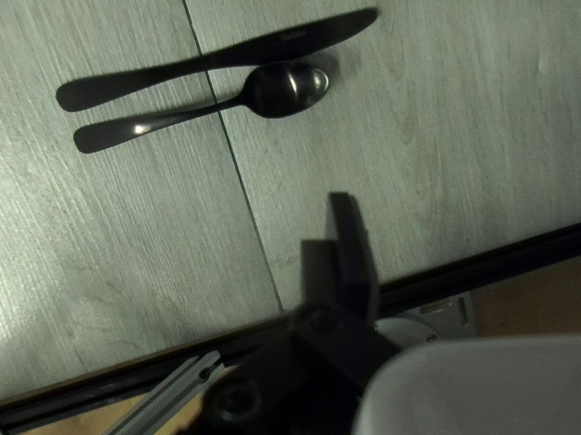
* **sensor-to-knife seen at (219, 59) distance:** 40.5 cm
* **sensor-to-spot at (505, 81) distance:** 43.6 cm
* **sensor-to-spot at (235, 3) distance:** 39.4 cm
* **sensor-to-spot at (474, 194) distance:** 46.8 cm
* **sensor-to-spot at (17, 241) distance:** 44.1 cm
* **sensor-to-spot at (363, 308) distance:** 11.2 cm
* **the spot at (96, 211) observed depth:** 43.8 cm
